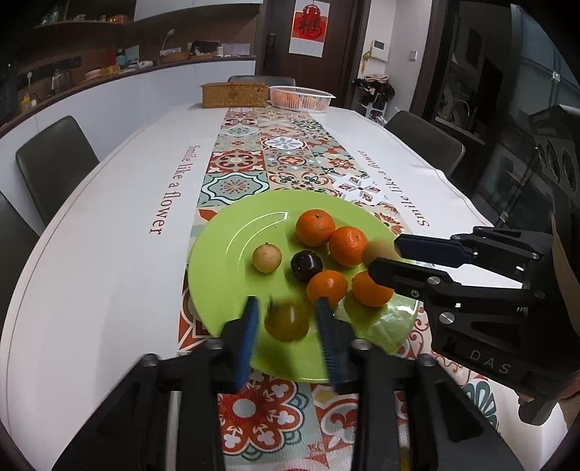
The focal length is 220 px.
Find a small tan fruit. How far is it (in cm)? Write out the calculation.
Position in the image: (267, 258)
Edges: (255, 269), (277, 247)
Size in the image = sqrt((277 - 255)^2 + (269 - 247)^2) = 31 px
Actual size: about 2.7 cm
Distance = focal length * actual size / size in the image = 220 * 2.7 / 31 = 19.2 cm
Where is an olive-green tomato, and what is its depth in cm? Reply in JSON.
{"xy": [286, 323], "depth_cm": 10.9}
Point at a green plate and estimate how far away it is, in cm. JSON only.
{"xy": [232, 232], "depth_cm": 22.2}
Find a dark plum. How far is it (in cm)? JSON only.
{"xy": [306, 266], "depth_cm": 19.1}
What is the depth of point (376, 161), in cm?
45.3
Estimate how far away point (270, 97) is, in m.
0.74
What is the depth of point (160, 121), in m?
0.58
